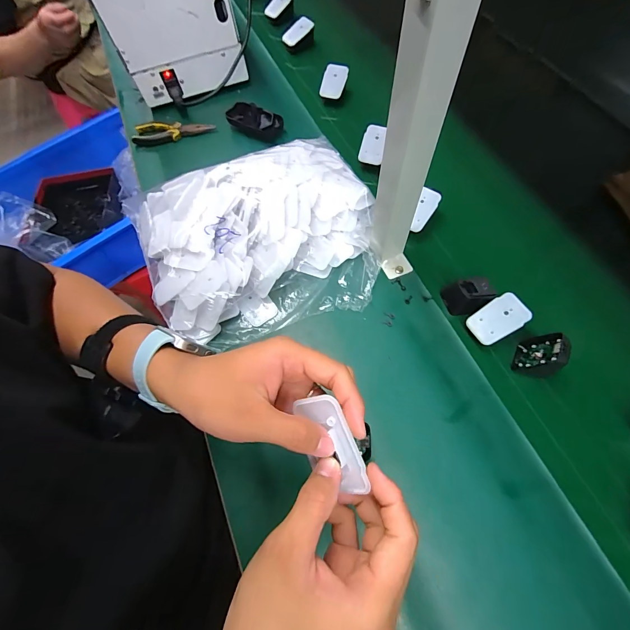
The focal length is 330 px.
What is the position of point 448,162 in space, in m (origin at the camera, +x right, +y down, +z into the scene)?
(0.244, -0.279, 0.606)

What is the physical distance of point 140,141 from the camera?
63.3 cm

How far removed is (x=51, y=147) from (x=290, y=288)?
88.6cm

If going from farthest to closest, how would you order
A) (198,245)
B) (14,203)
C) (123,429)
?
(14,203) > (198,245) > (123,429)

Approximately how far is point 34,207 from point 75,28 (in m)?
0.423

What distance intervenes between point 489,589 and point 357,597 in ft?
0.795

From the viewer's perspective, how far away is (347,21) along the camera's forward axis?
33.05 inches

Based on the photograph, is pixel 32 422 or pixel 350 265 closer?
pixel 32 422

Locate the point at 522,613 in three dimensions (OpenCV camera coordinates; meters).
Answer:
(0.197, 0.284, 0.315)

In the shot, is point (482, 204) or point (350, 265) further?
point (482, 204)

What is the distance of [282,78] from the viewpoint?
2.377 feet

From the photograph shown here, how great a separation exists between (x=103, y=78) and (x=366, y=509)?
145.4 cm

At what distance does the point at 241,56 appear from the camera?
2.103 feet

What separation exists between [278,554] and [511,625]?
0.287 m

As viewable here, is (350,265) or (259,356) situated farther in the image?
(350,265)

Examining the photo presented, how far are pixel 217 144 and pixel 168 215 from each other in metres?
0.240

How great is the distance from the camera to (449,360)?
41.4cm

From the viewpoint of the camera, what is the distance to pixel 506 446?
381mm

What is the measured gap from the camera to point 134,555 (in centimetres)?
26.2

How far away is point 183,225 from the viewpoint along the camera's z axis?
18.82 inches

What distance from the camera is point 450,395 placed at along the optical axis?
1.324 feet

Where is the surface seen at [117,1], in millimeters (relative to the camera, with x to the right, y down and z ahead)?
(-317, -504, 533)

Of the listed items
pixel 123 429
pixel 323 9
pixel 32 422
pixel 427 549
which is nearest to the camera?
pixel 32 422
